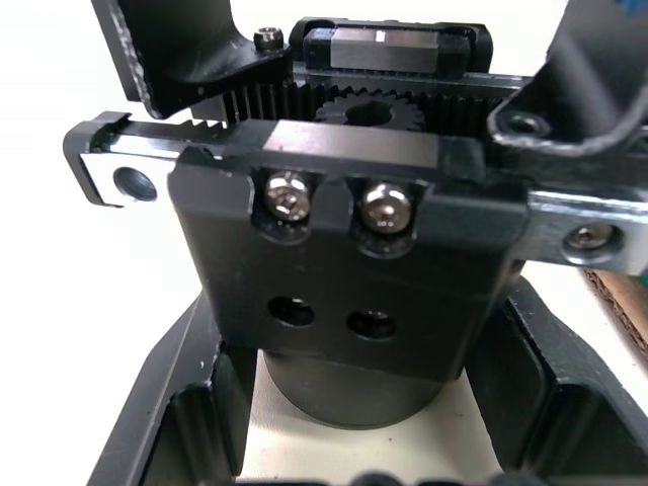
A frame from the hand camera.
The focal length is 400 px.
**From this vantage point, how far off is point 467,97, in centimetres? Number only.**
6.3

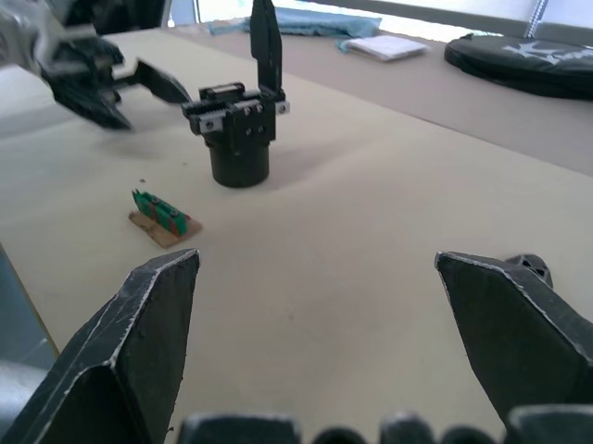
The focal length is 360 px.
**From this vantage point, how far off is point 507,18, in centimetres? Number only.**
77.6

